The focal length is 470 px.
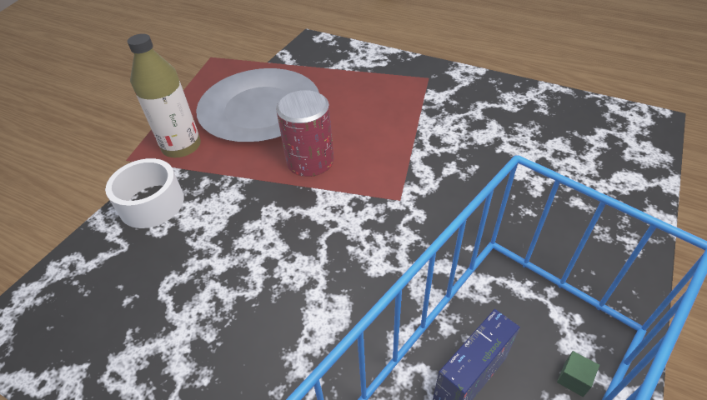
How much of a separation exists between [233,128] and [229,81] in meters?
0.140

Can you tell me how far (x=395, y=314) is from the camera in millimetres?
436

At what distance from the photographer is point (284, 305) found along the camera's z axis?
1.875ft

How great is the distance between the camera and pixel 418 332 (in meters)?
0.531

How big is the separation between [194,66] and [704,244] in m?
2.335

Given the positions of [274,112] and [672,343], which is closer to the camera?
[672,343]

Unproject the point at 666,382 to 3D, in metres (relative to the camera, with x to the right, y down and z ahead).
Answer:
(0.806, 0.469, 1.221)

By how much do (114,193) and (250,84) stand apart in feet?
1.100

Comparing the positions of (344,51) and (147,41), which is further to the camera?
(344,51)

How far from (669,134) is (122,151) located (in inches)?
73.39

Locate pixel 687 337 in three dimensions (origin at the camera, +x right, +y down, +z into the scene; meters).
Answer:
(0.916, 0.376, 1.301)

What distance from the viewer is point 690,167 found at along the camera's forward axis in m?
1.740

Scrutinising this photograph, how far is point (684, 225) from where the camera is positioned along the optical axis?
1.562 meters

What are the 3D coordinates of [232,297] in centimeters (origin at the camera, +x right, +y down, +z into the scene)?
(-14.9, 12.0, 58.2)

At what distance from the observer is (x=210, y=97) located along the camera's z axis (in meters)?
0.852

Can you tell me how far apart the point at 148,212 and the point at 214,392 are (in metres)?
0.269

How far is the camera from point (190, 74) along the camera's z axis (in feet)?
7.560

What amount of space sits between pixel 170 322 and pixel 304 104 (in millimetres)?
330

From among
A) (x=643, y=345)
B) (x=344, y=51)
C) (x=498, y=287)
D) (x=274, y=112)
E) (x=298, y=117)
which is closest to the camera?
(x=643, y=345)

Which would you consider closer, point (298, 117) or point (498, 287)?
point (498, 287)

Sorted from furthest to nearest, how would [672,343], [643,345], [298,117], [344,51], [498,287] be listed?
1. [344,51]
2. [298,117]
3. [498,287]
4. [643,345]
5. [672,343]

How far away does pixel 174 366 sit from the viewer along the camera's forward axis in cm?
52.5

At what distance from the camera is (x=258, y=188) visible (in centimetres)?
70.8
